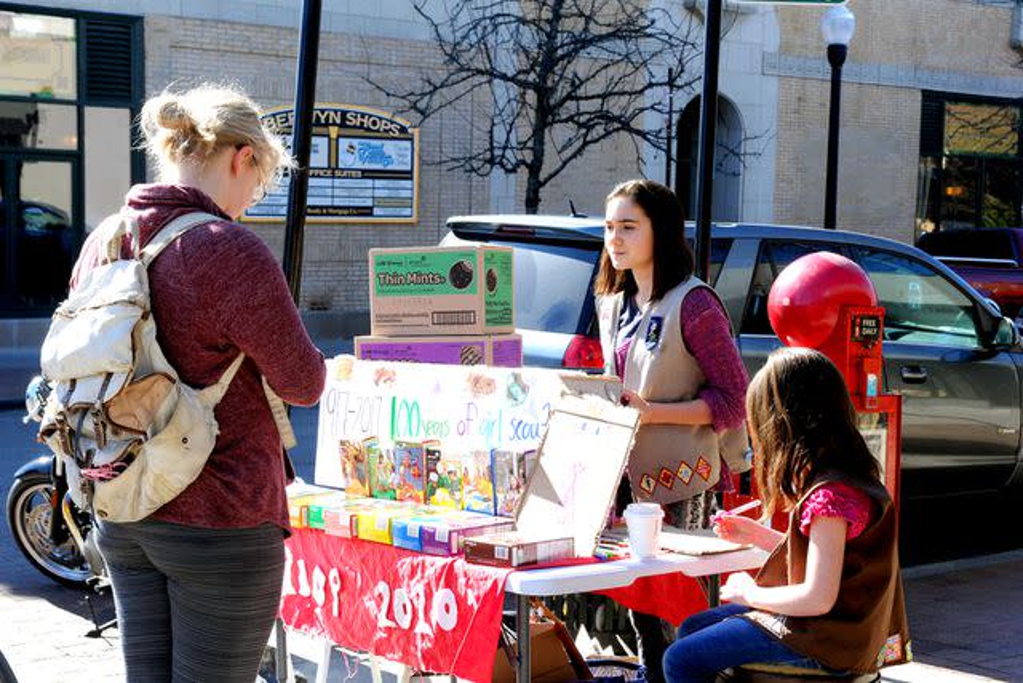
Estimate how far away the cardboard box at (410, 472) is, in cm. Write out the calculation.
Endpoints: (410, 441), (411, 502)
True size: about 19.1 cm
Apparent size = sqrt((411 - 410)^2 + (502 - 441)^2) = 61 px
Focal length: about 1470 px
Depth = focal length * true size / apparent size = 1470 * 19.1 / 61 = 460.3 cm
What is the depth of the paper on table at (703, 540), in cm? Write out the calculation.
Endpoints: (658, 543), (749, 548)
True size: about 26.5 cm
Apparent size = sqrt((749 - 658)^2 + (548 - 543)^2) = 91 px
Depth = focal length * true size / apparent size = 1470 * 26.5 / 91 = 428.1 cm
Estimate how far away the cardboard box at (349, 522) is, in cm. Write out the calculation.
Endpoints: (323, 510), (381, 510)
True size: about 17.7 cm
Apparent size = 381 - 323 = 58 px
Depth = focal length * true size / apparent size = 1470 * 17.7 / 58 = 448.6 cm
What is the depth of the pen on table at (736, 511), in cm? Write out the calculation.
Endpoints: (711, 516), (761, 510)
True size: about 15.0 cm
Apparent size = sqrt((761 - 711)^2 + (516 - 510)^2) = 50 px
Depth = focal length * true size / apparent size = 1470 * 15.0 / 50 = 441.0 cm
